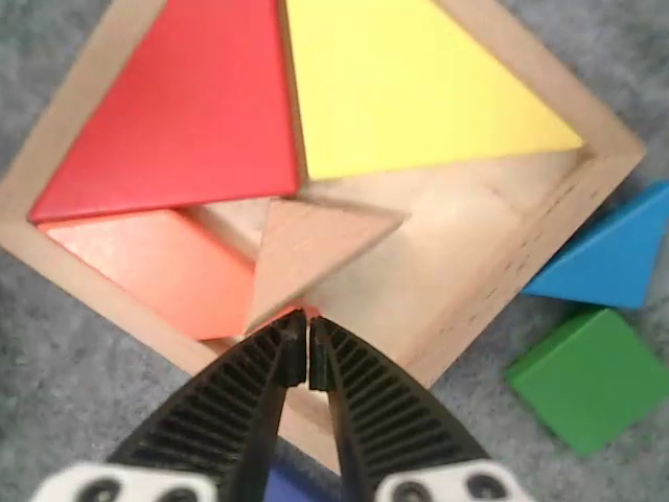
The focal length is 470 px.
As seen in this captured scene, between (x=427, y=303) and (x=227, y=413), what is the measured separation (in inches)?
2.95

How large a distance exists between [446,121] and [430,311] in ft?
0.170

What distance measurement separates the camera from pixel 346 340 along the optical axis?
0.093 m

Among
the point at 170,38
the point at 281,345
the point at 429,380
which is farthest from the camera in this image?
the point at 429,380

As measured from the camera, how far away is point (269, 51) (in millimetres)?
113

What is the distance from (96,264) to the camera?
0.126 meters

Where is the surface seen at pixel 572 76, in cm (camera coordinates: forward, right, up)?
(11.7, 5.9, 4.1)

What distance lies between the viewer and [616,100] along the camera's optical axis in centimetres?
12.5

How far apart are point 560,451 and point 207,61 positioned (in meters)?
0.153

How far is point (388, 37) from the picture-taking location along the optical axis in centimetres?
11.4

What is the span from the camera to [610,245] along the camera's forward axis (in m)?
0.125

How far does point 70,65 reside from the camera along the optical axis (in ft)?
0.392

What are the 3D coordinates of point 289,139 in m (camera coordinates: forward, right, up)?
(0.118, -0.010, 0.026)

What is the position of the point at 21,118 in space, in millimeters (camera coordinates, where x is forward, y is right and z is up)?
(123, -79, 33)

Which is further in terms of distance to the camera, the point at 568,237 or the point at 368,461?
the point at 568,237

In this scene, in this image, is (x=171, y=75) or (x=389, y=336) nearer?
(x=171, y=75)

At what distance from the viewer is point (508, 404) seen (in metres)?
0.146

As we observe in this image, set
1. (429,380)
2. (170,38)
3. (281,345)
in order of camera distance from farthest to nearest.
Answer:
(429,380) → (170,38) → (281,345)

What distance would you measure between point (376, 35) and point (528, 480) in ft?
0.463

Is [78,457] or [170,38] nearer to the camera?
[170,38]

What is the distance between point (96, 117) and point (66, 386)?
0.080 meters

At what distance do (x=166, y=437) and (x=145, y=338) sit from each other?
69 millimetres

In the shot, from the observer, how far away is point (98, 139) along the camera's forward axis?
11.8 cm
